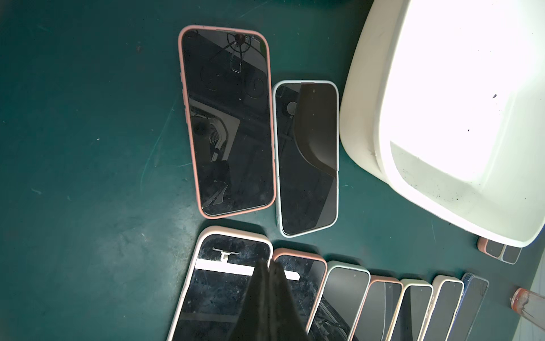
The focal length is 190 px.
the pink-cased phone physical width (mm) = 75
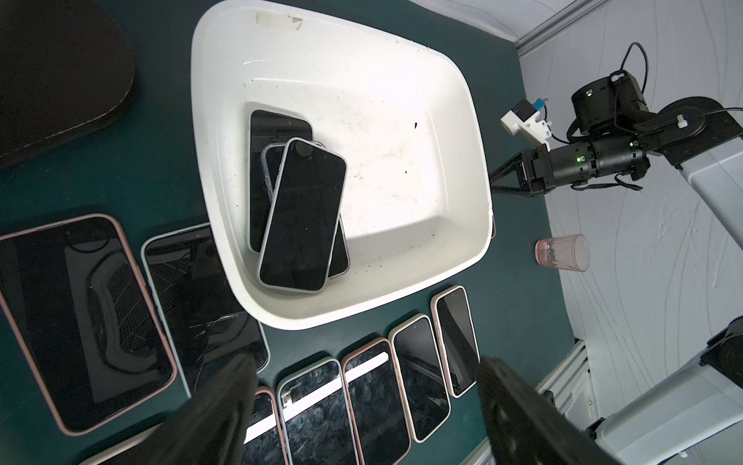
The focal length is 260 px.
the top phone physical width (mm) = 70
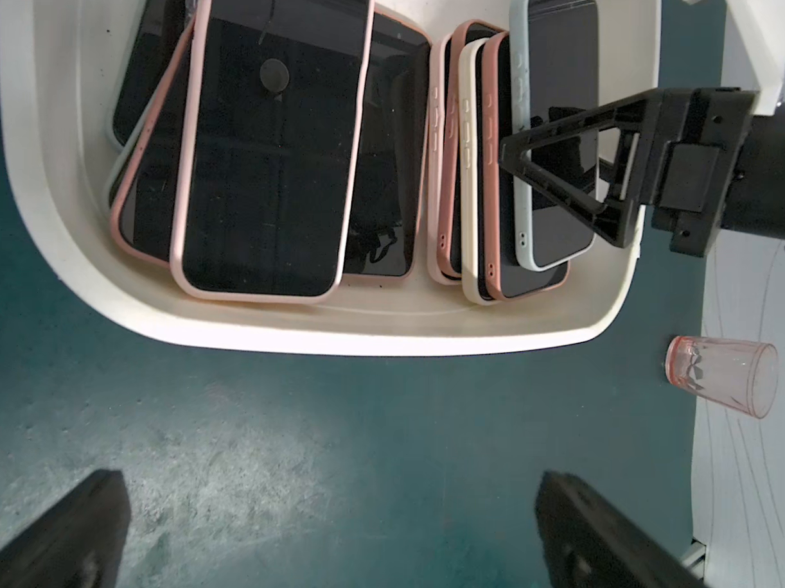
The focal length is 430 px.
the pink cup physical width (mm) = 63
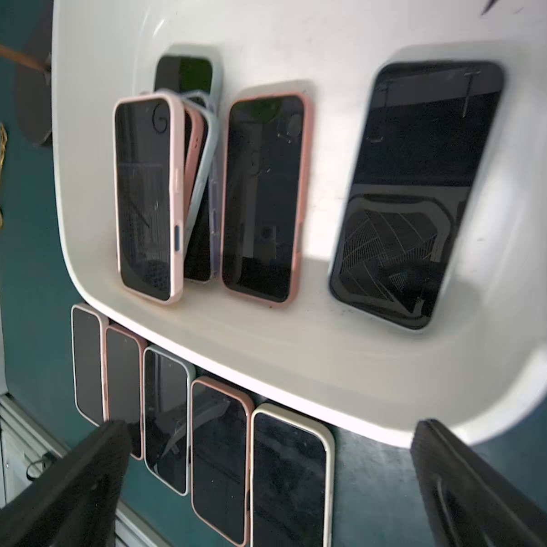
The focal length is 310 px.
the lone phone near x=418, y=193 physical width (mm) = 70
